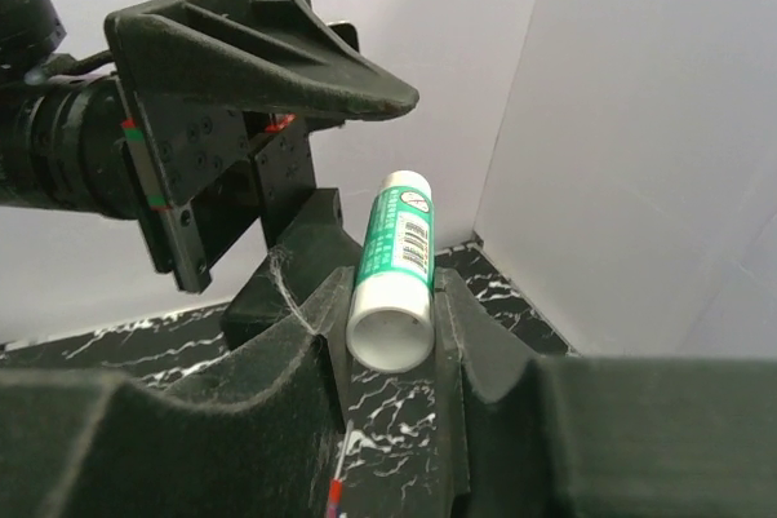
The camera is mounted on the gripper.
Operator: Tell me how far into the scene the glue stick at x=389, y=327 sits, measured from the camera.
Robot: approximately 4.7 in
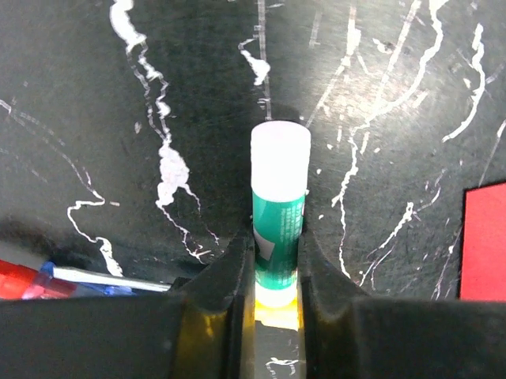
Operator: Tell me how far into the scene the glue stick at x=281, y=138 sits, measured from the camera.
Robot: approximately 4.3 in
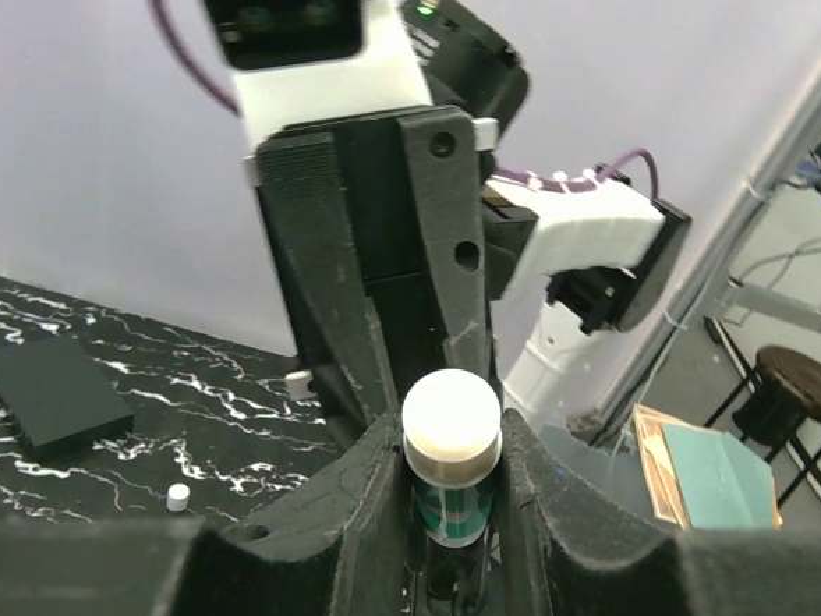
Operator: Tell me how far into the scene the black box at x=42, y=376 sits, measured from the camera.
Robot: approximately 26.6 in
